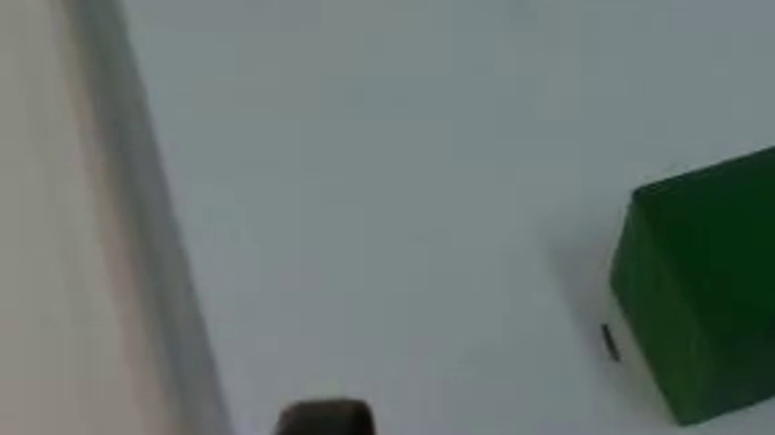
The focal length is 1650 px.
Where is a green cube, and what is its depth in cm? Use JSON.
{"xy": [746, 285], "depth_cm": 40.6}
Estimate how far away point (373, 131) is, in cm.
49.6
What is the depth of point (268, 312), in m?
0.455
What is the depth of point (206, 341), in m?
0.450
